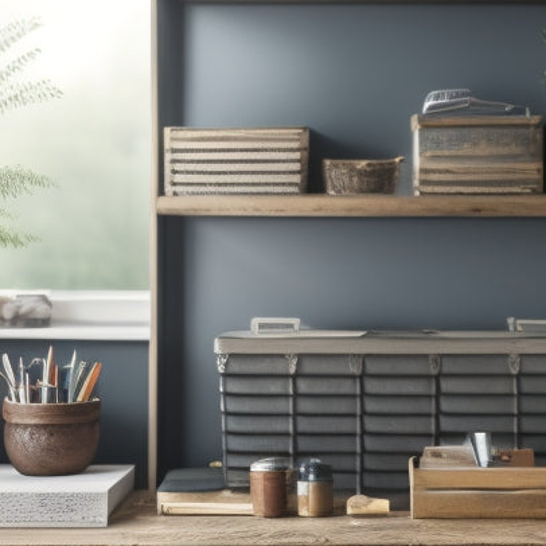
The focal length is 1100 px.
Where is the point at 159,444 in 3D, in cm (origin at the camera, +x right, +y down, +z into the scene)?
(-30, 45, 289)

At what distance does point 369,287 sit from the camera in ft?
9.72

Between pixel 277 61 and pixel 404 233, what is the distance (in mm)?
572

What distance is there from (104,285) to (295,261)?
589mm

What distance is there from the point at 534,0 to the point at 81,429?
1593mm

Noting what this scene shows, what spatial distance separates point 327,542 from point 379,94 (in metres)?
1.24

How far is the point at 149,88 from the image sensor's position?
3128 mm

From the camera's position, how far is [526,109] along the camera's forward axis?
9.09 feet

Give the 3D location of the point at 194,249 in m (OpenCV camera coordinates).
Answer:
(-0.21, -0.06, 3.00)

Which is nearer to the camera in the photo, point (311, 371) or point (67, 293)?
point (311, 371)

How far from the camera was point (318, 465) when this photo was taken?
2569mm

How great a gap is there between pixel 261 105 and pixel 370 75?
30cm

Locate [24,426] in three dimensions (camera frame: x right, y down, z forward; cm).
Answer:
(-60, 37, 267)

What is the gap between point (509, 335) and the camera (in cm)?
271

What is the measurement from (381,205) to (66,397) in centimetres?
91

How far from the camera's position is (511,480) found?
2522mm

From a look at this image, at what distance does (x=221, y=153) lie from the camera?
108 inches

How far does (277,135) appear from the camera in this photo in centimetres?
274

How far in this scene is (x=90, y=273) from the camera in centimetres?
319

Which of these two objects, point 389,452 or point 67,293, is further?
point 67,293
